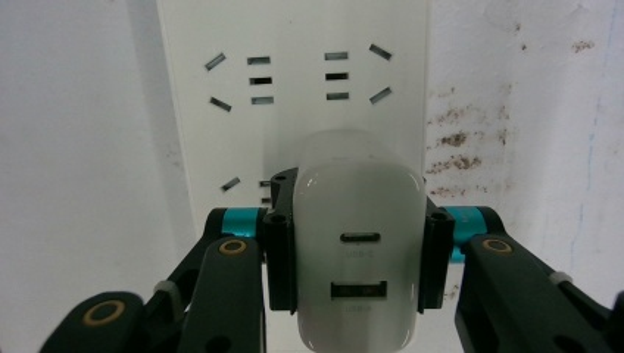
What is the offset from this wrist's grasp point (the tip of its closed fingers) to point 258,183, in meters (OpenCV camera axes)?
(-0.028, -0.004, 0.002)

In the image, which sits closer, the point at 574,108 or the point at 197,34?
the point at 197,34

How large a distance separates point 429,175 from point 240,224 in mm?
93

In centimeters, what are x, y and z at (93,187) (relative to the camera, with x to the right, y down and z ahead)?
(-10.1, 0.5, 14.6)

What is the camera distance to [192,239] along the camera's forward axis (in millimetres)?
153

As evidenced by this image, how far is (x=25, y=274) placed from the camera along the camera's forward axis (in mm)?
159

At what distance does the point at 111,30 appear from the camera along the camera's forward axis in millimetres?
128

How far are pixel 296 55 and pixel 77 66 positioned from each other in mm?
97

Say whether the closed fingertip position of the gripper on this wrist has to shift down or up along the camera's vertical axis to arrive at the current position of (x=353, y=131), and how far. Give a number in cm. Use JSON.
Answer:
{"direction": "up", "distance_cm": 2.2}

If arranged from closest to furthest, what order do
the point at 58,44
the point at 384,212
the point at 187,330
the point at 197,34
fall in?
the point at 187,330 < the point at 384,212 < the point at 197,34 < the point at 58,44

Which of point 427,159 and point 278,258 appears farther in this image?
point 427,159

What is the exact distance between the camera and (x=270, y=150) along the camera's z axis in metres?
0.111

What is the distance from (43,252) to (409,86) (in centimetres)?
18.4

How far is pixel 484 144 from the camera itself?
0.139 metres

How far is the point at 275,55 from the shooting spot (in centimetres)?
10.3

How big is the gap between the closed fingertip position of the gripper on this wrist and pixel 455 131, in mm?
64

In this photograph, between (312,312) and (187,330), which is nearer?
(187,330)

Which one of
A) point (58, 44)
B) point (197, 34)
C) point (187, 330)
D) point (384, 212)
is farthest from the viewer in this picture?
point (58, 44)

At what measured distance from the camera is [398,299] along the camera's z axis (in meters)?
0.078

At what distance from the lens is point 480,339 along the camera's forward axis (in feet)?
0.219

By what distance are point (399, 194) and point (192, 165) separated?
0.248 feet

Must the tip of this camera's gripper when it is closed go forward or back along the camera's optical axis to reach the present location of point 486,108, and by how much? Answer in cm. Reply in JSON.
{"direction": "forward", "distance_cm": 2.2}

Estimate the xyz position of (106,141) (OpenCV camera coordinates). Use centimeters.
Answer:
(-9.1, -1.5, 14.1)

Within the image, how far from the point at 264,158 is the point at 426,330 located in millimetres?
127

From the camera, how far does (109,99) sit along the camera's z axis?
135 mm

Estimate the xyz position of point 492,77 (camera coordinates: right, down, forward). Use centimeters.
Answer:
(7.5, -4.1, 13.1)
